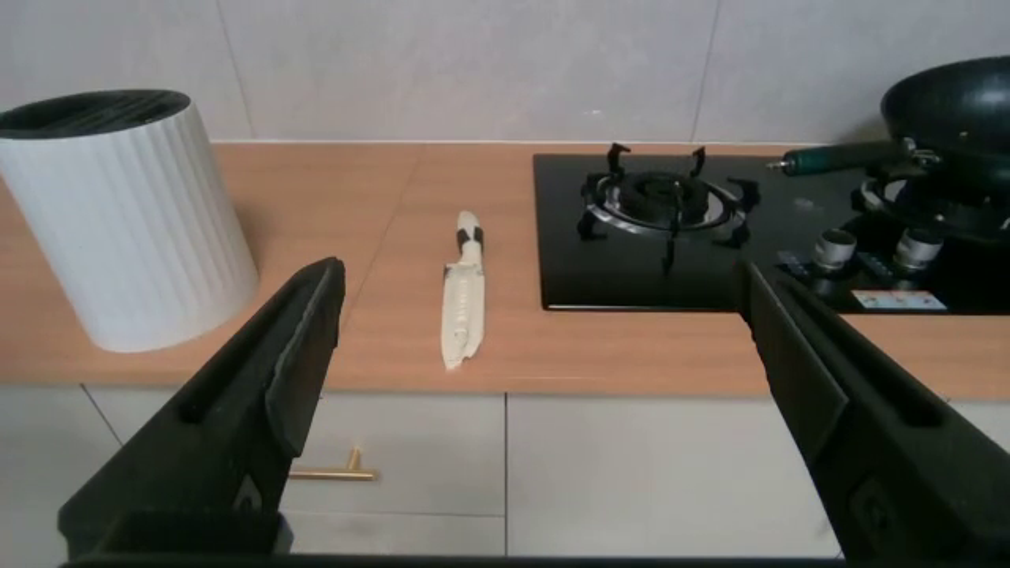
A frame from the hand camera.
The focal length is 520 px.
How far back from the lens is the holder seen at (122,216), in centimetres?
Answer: About 41.2 cm.
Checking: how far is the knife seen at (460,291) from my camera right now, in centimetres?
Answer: About 52.0 cm.
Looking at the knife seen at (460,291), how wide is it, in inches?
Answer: About 1.6 in.
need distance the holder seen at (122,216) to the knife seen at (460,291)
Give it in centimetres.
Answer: About 29.1 cm.
